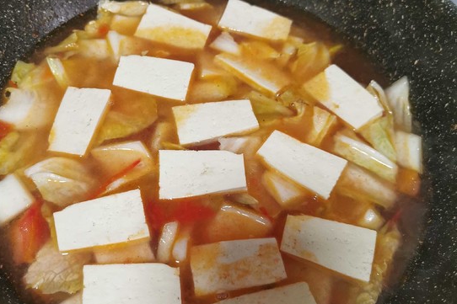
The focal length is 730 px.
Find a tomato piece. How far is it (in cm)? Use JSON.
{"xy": [178, 212], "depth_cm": 41.6}
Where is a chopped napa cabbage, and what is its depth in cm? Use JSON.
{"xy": [377, 280], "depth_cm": 40.5}
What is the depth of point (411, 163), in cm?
44.9
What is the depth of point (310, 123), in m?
0.456
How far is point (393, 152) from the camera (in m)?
0.450
